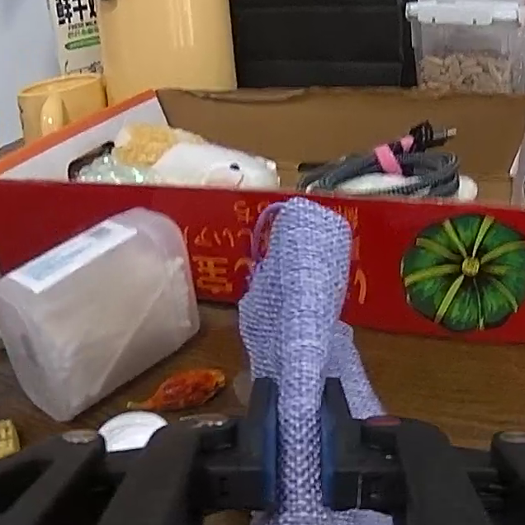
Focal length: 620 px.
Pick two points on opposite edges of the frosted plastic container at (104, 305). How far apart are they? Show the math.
True span ≈ 6.7 cm
Opposite edges: (63, 243), (137, 375)
Apparent span = √((137 − 63)² + (375 − 243)²) = 151 px
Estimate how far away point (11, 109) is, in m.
1.011
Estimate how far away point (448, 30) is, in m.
0.582
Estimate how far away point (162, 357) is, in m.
0.279
